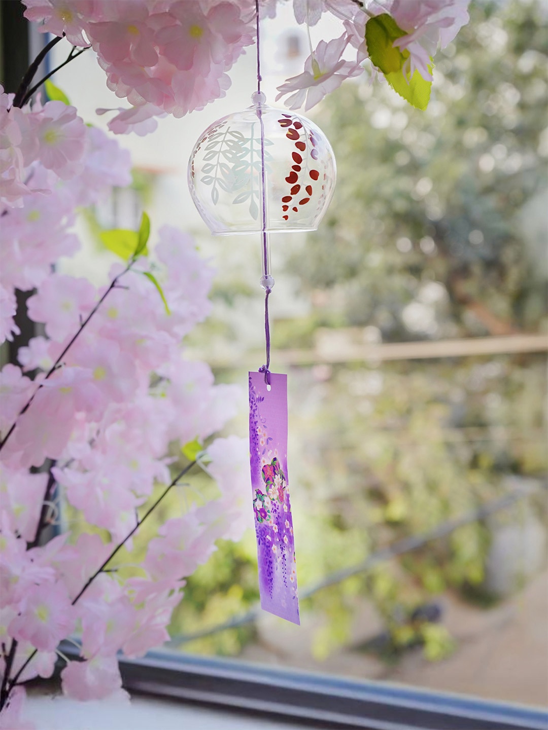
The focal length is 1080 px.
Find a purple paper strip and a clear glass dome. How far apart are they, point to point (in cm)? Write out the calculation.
Purple paper strip: at (273, 495), depth ~ 60.5 cm
Clear glass dome: at (243, 173), depth ~ 58.3 cm
Difference in the image plane ~ 17.7 cm
Depth difference = 60.5 - 58.3 = 2.2 cm
Straight-line distance = sqrt(difference in the image plane**2 + depth difference**2) = sqrt(17.7**2 + 2.2**2) = 17.8 cm
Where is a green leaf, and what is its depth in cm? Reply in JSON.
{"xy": [395, 61], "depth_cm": 54.1}
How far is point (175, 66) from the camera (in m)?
0.563
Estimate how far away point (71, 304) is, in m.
0.694
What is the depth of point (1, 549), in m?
0.652
